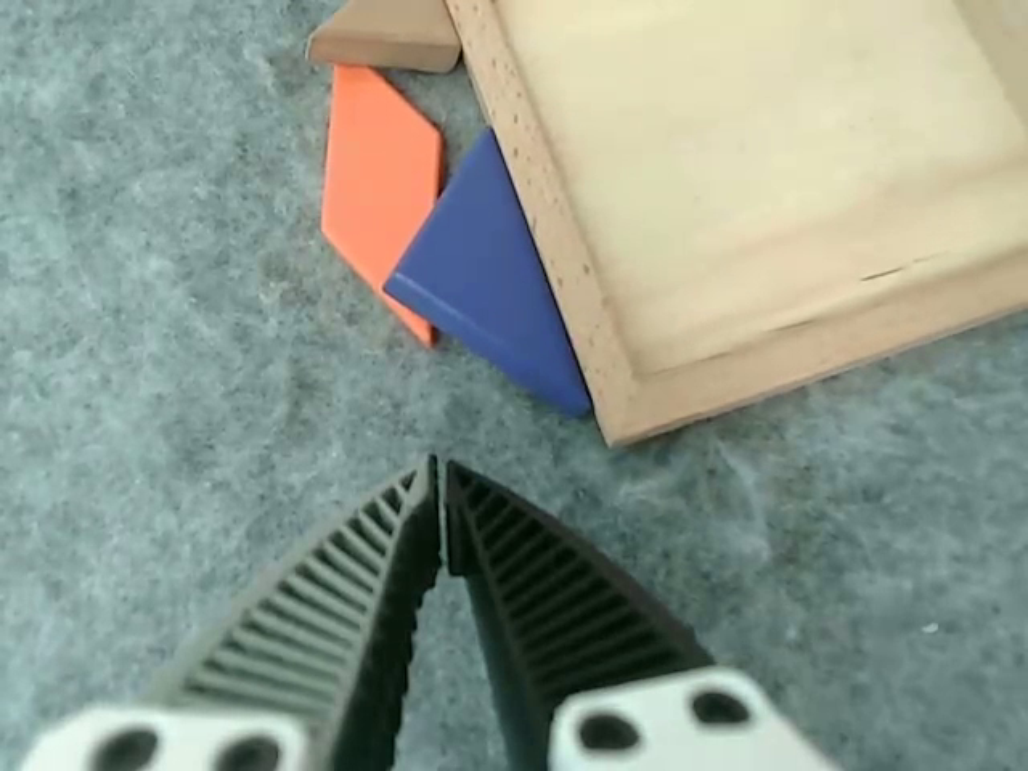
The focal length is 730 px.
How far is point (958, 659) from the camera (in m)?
0.13
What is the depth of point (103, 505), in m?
0.14
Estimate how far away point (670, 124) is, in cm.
14.5
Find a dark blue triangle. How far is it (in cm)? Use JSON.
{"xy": [484, 273], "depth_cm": 13.6}
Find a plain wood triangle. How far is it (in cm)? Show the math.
Pixel: (387, 32)
Edge pixels: (310, 36), (456, 36)
Size in pixels = 456 - 310 = 146 px
Physical size ≈ 3.0 cm
Distance from the camera = focal length × physical size / size in pixels = 730 × 3.0 / 146 = 15.0 cm
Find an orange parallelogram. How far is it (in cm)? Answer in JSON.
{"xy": [378, 183], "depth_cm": 14.9}
